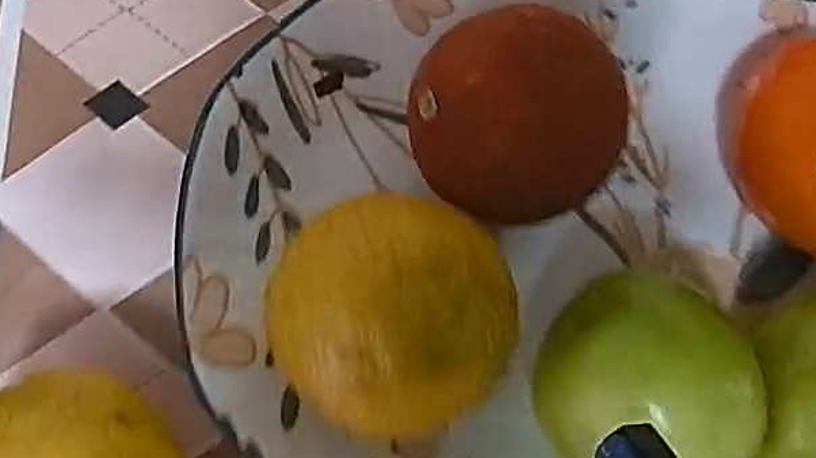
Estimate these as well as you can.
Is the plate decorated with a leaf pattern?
Yes, it is.

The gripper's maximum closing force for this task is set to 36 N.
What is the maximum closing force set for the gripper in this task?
36 N

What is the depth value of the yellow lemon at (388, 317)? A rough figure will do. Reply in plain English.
It's roughly 0.17 m from the lens.

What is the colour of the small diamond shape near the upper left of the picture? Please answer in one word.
Black

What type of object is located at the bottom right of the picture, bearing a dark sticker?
A green apple

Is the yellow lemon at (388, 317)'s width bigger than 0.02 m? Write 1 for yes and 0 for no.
1

